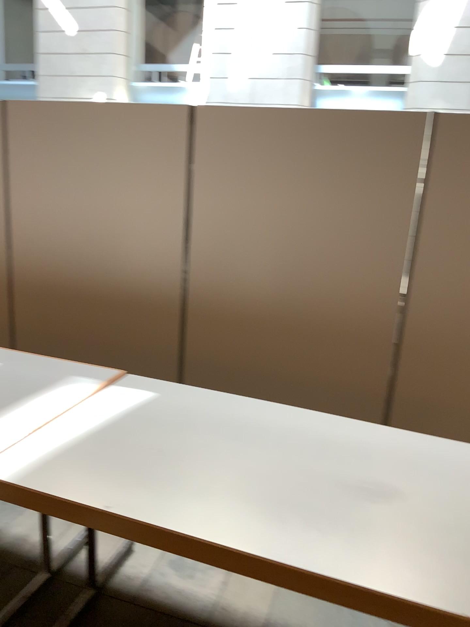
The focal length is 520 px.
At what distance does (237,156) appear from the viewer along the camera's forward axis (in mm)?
2805

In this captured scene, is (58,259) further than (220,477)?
Yes

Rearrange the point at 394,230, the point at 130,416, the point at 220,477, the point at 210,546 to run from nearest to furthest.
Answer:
1. the point at 210,546
2. the point at 220,477
3. the point at 130,416
4. the point at 394,230

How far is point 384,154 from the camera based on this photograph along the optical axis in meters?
2.58

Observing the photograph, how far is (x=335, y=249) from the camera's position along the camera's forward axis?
2754 millimetres

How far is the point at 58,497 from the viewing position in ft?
4.50

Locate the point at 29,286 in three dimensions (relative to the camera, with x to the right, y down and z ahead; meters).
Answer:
(-1.33, -0.13, 3.39)

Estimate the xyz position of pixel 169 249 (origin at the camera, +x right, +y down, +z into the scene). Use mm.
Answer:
(-380, -331, 3033)

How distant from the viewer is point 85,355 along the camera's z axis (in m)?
3.36

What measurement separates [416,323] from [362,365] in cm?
36

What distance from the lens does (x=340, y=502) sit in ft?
4.62

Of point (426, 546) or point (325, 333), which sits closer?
point (426, 546)

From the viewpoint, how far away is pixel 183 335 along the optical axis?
313 cm

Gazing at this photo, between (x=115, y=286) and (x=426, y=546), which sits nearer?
(x=426, y=546)

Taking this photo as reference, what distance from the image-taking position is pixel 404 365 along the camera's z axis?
277 cm

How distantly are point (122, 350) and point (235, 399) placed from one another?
1418mm

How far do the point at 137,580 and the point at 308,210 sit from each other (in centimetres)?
190

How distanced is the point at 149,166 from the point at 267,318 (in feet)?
3.58

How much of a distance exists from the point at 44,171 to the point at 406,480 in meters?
2.70

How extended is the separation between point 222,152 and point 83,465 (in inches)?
74.1

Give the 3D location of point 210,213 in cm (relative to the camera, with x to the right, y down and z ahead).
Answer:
(-13, -52, 291)

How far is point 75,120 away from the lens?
10.0 feet

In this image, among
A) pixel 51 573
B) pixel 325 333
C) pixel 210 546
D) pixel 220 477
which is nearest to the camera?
pixel 210 546
